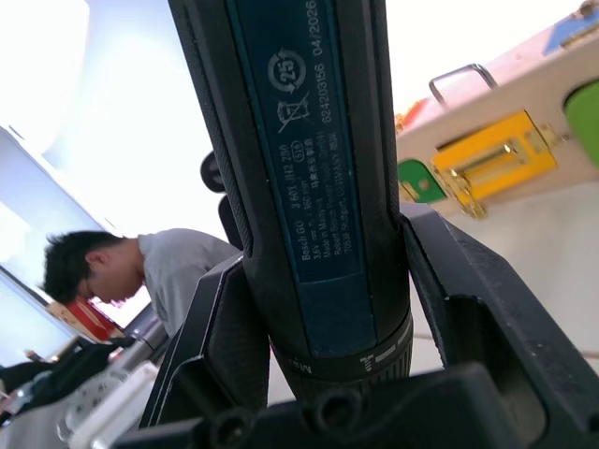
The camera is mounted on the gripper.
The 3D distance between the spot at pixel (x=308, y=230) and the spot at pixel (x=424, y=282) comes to 23mm.
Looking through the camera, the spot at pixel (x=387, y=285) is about 74mm away.
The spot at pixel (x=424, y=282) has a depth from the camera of 65mm.
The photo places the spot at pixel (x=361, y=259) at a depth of 69mm.
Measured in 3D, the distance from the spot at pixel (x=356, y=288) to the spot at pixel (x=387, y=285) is 8mm.
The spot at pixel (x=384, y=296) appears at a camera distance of 75mm.
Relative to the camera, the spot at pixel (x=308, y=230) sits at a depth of 64mm.
